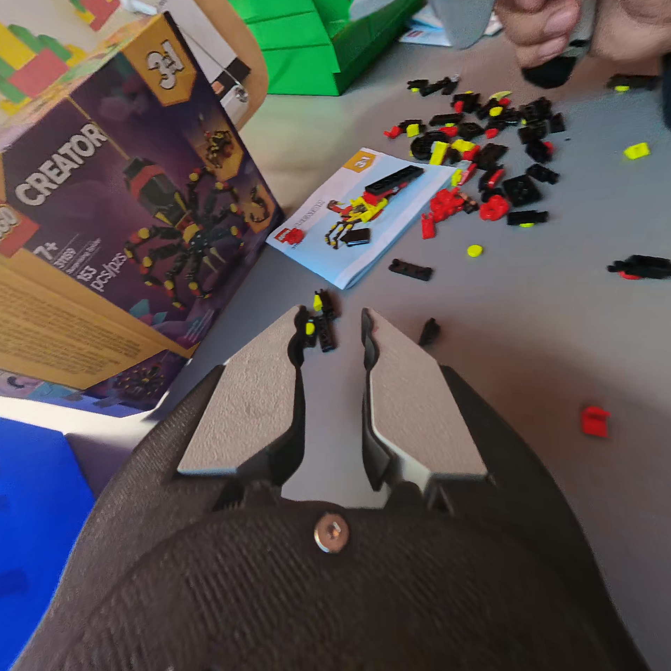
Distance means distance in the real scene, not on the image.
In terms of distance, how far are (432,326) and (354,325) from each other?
5.1 cm

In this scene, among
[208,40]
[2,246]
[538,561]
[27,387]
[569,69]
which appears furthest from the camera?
[208,40]

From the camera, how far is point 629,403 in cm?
12.8

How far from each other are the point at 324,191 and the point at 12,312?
0.229 meters

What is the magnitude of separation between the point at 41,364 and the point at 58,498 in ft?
0.282

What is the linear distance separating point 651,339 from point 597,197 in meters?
0.099

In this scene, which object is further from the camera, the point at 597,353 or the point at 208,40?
the point at 208,40

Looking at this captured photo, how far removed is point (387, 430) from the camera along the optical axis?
0.072 meters

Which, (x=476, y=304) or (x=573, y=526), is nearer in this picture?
(x=573, y=526)

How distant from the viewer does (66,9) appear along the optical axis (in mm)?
195

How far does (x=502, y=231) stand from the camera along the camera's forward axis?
188 millimetres

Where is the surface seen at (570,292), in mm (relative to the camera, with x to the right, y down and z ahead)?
(131, -24, 158)

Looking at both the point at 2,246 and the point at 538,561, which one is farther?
the point at 2,246

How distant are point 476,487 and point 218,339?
0.683 ft

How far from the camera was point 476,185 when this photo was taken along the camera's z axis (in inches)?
8.45

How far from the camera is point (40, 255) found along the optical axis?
137 millimetres

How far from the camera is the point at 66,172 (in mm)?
136

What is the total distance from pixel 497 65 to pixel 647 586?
1.282 ft

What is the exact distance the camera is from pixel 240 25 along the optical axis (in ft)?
0.877

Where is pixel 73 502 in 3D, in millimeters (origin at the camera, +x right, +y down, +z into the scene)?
(-164, 104, 177)

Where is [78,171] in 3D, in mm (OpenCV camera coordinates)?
(-127, -81, 140)

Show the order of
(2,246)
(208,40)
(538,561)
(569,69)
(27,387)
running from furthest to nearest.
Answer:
(208,40) > (569,69) > (27,387) > (2,246) > (538,561)

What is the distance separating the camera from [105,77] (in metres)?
0.138
